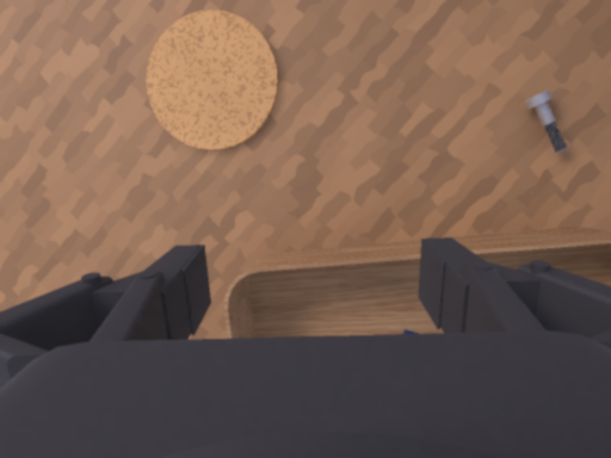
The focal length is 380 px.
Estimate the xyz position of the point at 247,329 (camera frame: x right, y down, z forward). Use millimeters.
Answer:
(-43, 74, 279)

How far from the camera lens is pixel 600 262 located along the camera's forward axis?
0.866 feet

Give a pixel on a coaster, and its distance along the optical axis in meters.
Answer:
(211, 80), 0.278 meters

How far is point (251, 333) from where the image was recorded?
0.942 feet

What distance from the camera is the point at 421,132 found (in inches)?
10.64

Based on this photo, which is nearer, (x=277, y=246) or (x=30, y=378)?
(x=30, y=378)

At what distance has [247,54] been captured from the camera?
273 mm

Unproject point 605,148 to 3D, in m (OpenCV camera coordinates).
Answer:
(0.205, -0.055, 0.259)

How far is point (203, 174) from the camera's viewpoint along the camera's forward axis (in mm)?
290

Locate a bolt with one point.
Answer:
(547, 119)

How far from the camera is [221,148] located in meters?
0.282

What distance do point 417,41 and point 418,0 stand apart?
0.027 meters

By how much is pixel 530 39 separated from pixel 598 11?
4.5cm

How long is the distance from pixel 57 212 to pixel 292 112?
0.206 metres

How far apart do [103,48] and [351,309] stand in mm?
273

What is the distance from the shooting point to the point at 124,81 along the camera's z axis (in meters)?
0.289

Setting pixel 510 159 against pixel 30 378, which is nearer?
pixel 30 378

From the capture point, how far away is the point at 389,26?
0.265m

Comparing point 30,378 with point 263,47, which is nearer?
point 30,378
